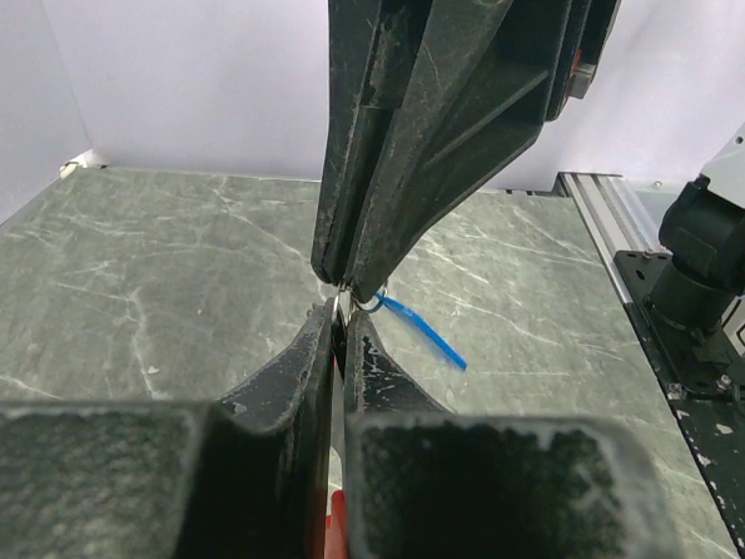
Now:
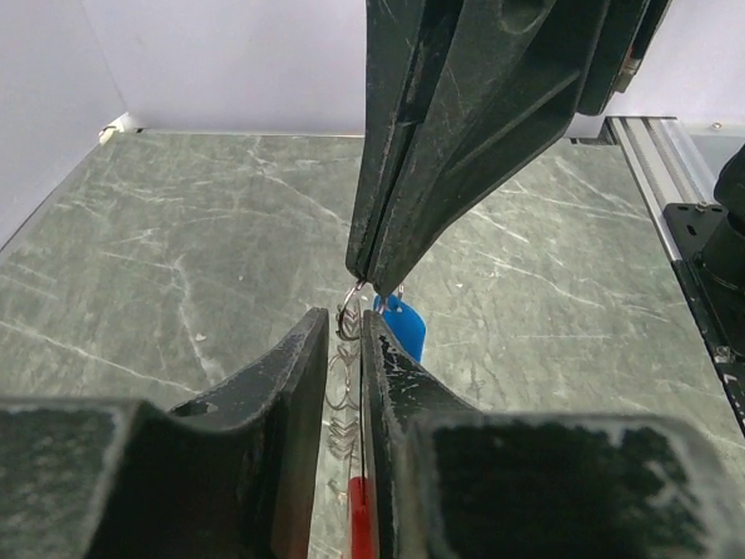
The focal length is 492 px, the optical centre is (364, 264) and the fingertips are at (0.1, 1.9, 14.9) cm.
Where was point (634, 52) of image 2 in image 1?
[584, 55]
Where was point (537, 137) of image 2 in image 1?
[509, 144]
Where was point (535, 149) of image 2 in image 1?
[507, 156]
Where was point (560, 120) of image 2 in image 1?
[530, 129]
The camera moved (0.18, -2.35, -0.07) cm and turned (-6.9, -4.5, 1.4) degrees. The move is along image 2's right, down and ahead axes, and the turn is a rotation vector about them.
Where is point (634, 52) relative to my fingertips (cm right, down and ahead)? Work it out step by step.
Same point in image 1: (584, 55)
Lens distortion: small
Corrected for the turn = (584, 55) rotated by (6.9, 4.5, -1.4) degrees = (642, -36)
Disparity in y = -36 - 52 = -88 px
Pixels from centre = -36 - 264 = -300 px
Depth = (focal length * move down - pixels from centre * move ahead) / disparity = (492 * (-2.35) - (-300) * (-0.07)) / (-88) = (-1156.2 - 21) / (-88) = -1177.2 / (-88) = 13.4 cm
Right of the camera = (x - centre x) * depth / focal length = (634 - 364) * 13.4 / 492 = 7.4 cm
Down from the camera = (y - centre y) * depth / focal length = (52 - 264) * 13.4 / 492 = -5.8 cm
From the fingertips = (right, down, depth) - fingertips = (7.4, -5.8, 13.4) - (0.1, 1.9, 14.9) = (7.3, -7.7, -1.5) cm
If I closed now, would that point be between the fingertips? no
